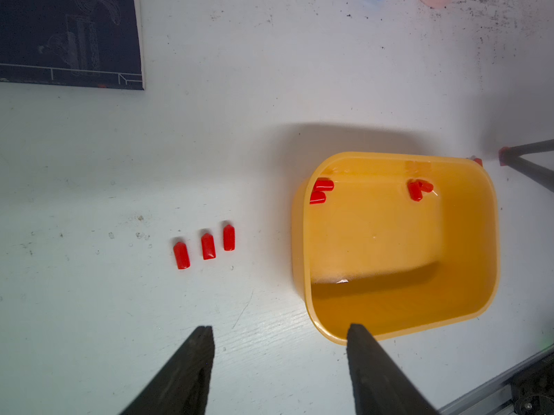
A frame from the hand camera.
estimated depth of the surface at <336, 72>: 283 millimeters
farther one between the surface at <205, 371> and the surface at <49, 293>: the surface at <49, 293>
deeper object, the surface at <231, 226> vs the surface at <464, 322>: the surface at <464, 322>
